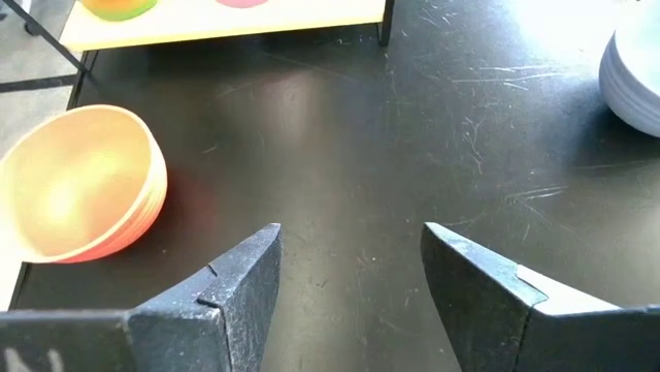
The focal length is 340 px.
**Question:** What's the distance to the spot at (388, 257) from the camera position? Measure in cm. Leave out the unit.
**Answer:** 30.4

**Question:** Along the viewing direction, how far away is the spot at (418, 252)? Measure in cm. Leave out the unit.
**Answer:** 30.3

**Question:** Give the depth of the spot at (341, 151) relative to the camera. Measure in cm. Leave out the unit.
**Answer:** 35.6

**Question:** distance from camera to the spot at (84, 42)? Measure in cm. Leave out the unit.
**Answer:** 40.5

**Question:** Find the distance between the spot at (84, 42) and the spot at (153, 29). Measure in cm. Leave out the unit.
**Answer:** 8.7

